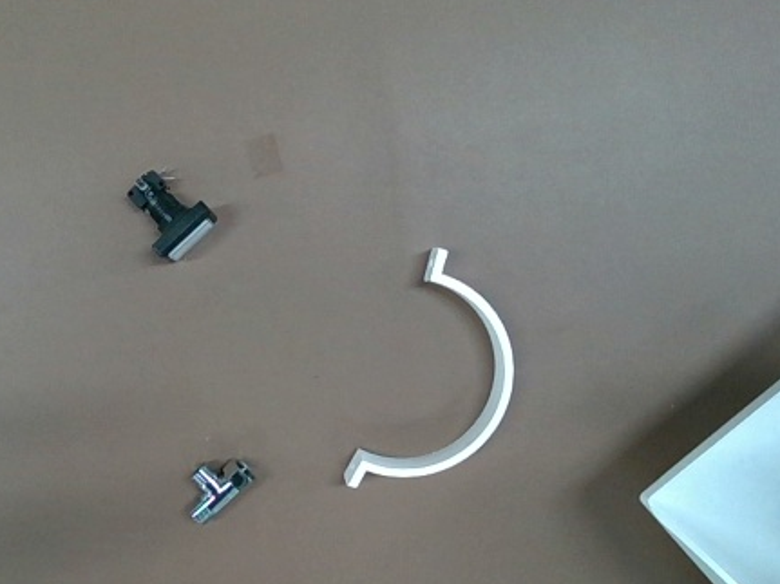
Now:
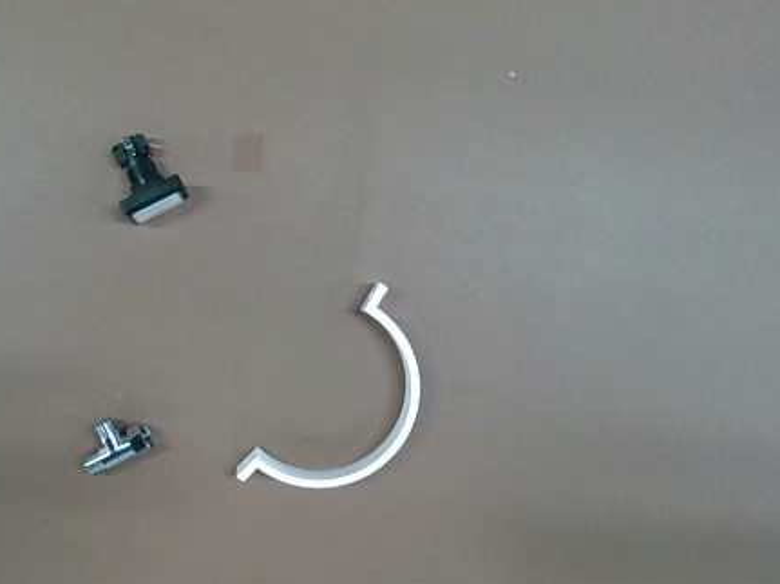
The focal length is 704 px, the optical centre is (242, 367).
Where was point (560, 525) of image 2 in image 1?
[695, 439]
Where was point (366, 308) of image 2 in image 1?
[430, 277]
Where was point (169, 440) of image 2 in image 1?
[268, 467]
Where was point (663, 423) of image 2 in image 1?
[776, 303]
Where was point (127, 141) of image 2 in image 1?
[141, 182]
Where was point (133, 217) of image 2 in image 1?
[169, 257]
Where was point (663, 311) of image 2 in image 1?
[743, 187]
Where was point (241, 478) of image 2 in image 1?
[352, 485]
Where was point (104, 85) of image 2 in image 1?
[100, 134]
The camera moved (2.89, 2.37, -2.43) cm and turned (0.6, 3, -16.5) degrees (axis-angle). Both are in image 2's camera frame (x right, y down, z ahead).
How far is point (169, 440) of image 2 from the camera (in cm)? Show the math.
Match in image 1: (268, 467)
Lens distortion: small
Without the rotation = (268, 467) rotated by (-0.6, -3, 16.5) degrees = (201, 472)
Shift in x = 201 - 169 = 32 px
Pixels from centre = 201 - 242 = -41 px
Depth = (focal length × move right - pixels from centre × move ahead) / shift = (704 × 2.89 - (-41) × (-2.43)) / 32 = (2034.56 - 99.63) / 32 = 1934.93 / 32 = 60.5 cm
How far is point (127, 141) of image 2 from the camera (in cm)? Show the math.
Match in image 1: (141, 182)
Lens distortion: small
Without the rotation = (141, 182) rotated by (-0.6, -3, 16.5) degrees = (160, 162)
Shift in x = 160 - 127 = 33 px
Pixels from centre = 160 - 242 = -82 px
Depth = (focal length × move right - pixels from centre × move ahead) / shift = (704 × 2.89 - (-82) × (-2.43)) / 33 = (2034.56 - 199.26) / 33 = 1835.3 / 33 = 55.6 cm
